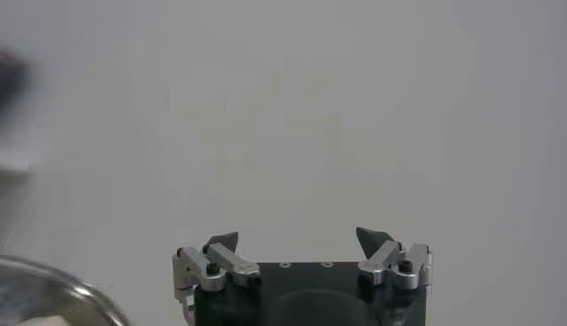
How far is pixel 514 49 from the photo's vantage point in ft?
1.814

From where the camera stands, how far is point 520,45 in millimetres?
553

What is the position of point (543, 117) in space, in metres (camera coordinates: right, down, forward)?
(0.453, -0.086, 0.514)

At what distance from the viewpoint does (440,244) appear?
49.6cm

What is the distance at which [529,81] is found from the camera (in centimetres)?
53.1

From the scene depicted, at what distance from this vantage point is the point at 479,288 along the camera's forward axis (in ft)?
1.563

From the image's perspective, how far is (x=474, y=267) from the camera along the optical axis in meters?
0.484

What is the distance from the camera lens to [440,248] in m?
0.495

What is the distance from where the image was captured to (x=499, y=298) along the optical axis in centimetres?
47.2

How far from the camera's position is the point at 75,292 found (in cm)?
35.8
